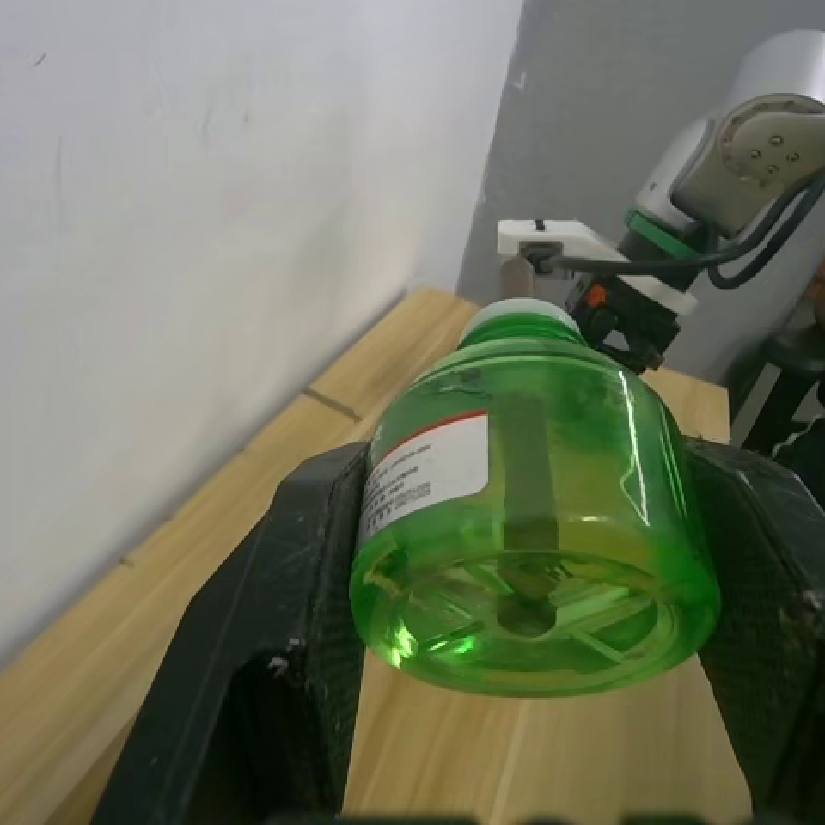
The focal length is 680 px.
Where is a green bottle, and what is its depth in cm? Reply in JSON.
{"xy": [530, 562], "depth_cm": 6.6}
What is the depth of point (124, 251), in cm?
24.8
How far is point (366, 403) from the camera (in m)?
0.435
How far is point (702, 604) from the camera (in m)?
0.072
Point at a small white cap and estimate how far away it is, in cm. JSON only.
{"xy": [516, 305], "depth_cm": 11.4}
